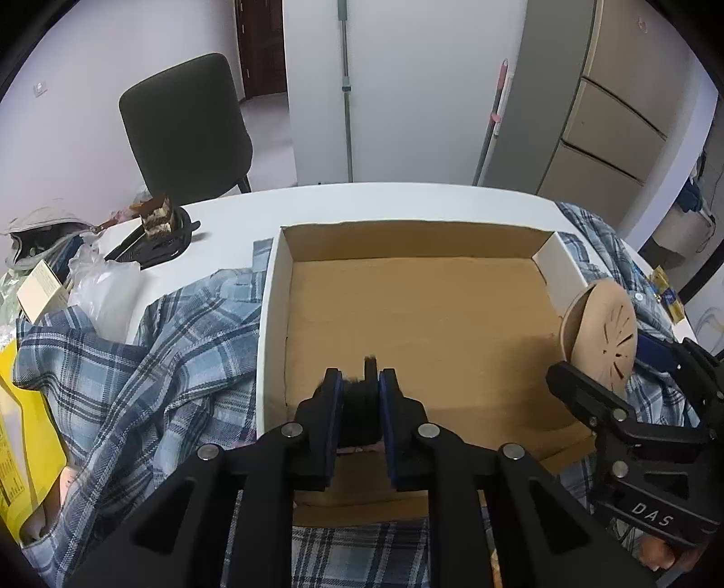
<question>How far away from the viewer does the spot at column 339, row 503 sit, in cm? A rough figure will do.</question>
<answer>Estimated at 13cm.</answer>
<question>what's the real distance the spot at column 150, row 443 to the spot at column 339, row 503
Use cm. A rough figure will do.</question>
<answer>roughly 12cm</answer>
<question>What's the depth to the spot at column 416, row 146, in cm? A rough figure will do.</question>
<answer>Looks like 112cm.</answer>
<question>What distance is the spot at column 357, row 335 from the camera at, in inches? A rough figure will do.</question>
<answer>7in.</answer>
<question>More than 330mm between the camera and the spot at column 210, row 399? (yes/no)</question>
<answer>No.</answer>
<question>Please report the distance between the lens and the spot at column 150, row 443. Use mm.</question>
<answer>About 115mm from the camera.</answer>
